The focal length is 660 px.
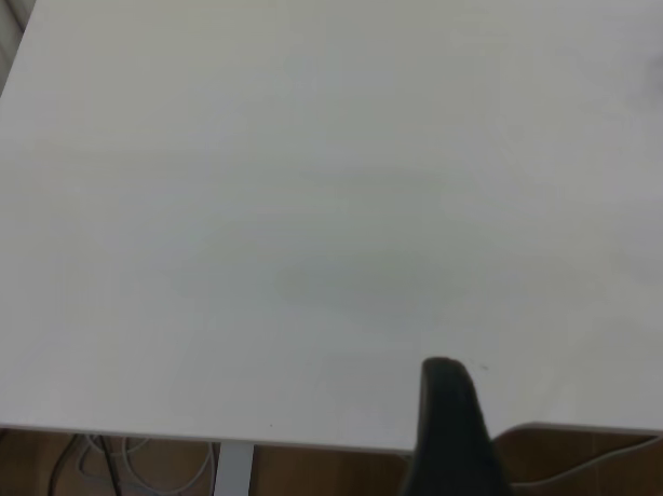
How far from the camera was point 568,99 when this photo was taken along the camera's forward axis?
1.880 feet

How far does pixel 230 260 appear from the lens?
51.2 centimetres

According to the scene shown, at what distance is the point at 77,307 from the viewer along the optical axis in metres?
0.498

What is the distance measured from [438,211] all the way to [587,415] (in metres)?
0.184

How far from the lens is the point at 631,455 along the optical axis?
123.3cm

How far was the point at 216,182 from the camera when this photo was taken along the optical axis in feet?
1.786

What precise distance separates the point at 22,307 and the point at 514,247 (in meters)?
0.375

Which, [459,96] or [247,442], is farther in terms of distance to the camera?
[459,96]

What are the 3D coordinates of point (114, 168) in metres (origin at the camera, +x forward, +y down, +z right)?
(0.553, -0.066, -0.179)

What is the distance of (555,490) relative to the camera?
1.212 meters

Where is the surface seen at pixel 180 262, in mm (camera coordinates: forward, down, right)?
(512, 11, -116)

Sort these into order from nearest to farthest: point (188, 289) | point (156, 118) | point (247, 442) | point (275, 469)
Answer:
point (247, 442) → point (188, 289) → point (156, 118) → point (275, 469)

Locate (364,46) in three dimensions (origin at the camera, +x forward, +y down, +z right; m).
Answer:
(0.605, -0.183, 0.030)

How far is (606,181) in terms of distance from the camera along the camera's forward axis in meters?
0.535

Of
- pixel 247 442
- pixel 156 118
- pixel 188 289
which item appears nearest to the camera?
pixel 247 442

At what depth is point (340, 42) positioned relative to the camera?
60.8 centimetres

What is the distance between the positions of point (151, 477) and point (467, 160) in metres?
0.974

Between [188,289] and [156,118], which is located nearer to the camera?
[188,289]

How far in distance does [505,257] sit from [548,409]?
117 mm

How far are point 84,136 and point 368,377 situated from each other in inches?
12.49

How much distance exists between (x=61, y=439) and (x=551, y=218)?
3.630 ft

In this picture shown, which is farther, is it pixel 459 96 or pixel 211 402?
pixel 459 96

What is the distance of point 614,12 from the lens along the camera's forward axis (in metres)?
0.616
